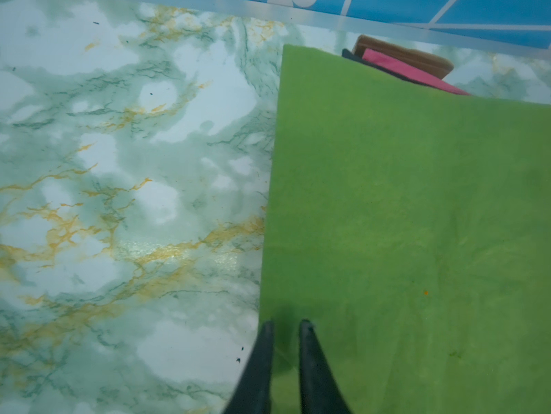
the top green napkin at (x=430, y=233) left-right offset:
right 7.6 centimetres
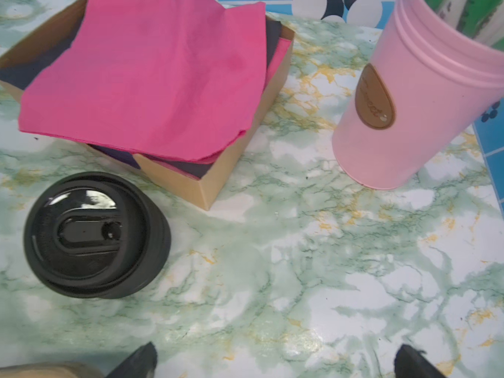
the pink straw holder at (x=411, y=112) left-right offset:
right 10.9 centimetres
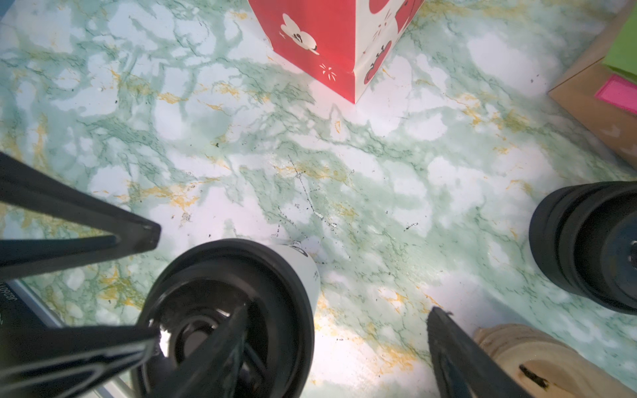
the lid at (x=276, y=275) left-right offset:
left 2.8 centimetres
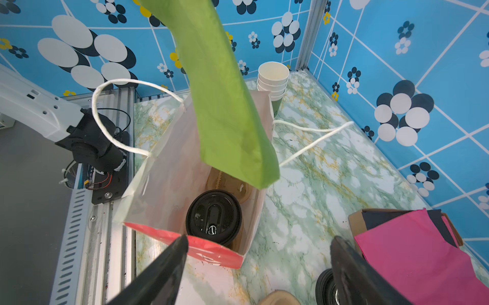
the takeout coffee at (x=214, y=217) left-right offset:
left 6.6 centimetres
